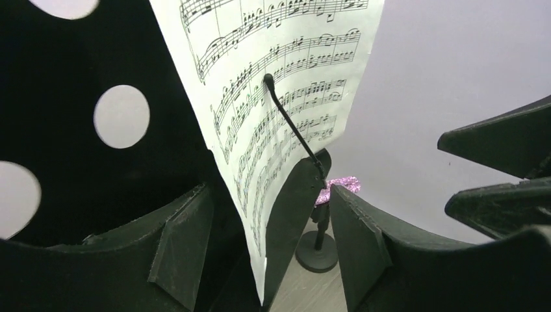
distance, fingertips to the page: 0.11 metres.
